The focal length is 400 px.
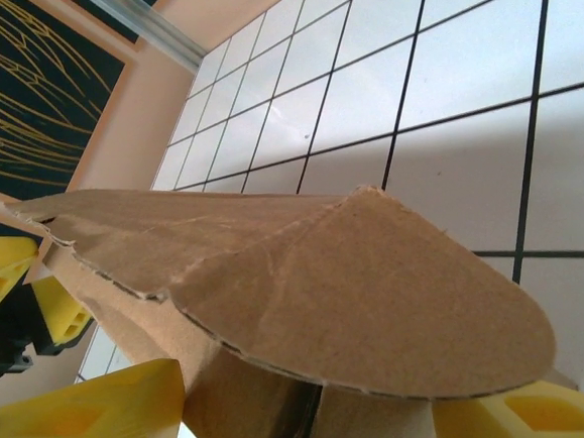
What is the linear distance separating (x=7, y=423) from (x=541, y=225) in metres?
0.230

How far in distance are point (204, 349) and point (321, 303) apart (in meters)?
0.049

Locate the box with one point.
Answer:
(378,289)

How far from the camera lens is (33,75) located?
657 millimetres

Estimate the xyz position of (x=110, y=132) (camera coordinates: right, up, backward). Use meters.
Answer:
(-0.326, 0.155, -0.721)

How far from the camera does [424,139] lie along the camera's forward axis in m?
0.290

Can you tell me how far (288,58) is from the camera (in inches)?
19.93

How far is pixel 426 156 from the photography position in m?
0.282

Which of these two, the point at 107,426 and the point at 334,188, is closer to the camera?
the point at 107,426

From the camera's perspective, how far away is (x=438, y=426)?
8.4cm

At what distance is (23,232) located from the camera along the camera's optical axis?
62.9 centimetres

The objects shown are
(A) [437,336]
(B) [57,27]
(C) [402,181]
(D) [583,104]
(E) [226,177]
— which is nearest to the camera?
(A) [437,336]

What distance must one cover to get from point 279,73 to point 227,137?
111 mm

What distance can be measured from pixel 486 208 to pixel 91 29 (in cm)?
75.3

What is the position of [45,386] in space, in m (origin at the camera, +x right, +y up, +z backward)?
(-0.390, -0.264, -0.620)

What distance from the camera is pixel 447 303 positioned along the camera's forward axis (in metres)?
0.063

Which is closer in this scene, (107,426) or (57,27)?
(107,426)

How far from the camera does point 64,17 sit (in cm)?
69.1
